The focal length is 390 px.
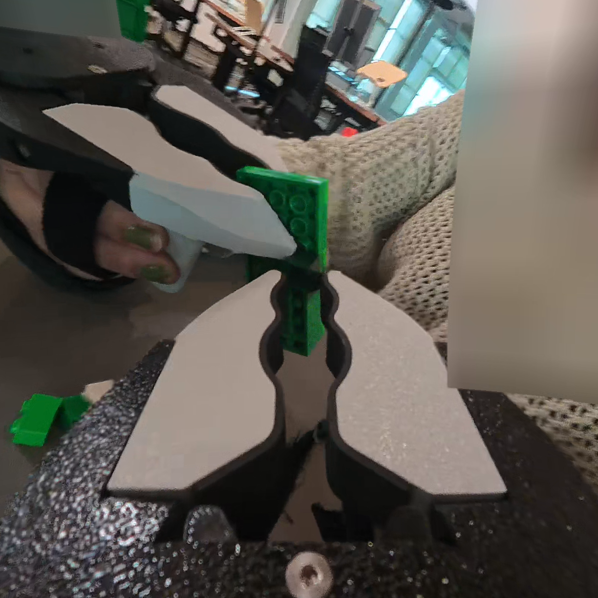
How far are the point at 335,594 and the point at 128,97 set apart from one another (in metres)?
0.182

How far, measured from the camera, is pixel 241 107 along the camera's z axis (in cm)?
375.0

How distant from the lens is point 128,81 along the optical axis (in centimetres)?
15.9

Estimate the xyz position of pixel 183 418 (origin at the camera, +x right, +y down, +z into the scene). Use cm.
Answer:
(-2.2, 2.3, 7.5)

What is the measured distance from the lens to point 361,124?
2629 mm

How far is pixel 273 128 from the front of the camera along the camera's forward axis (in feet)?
10.315

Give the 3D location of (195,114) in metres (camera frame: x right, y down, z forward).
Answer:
(-0.040, -0.071, 0.153)

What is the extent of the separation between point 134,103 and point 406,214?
11.96 inches

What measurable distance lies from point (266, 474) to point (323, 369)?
199 mm

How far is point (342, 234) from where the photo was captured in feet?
1.336

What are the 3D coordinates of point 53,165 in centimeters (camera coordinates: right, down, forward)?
(-7.7, -4.2, 12.4)

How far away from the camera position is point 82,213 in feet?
0.458

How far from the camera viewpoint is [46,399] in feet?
0.489

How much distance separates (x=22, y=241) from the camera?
0.607 ft

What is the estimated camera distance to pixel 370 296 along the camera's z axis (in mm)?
112
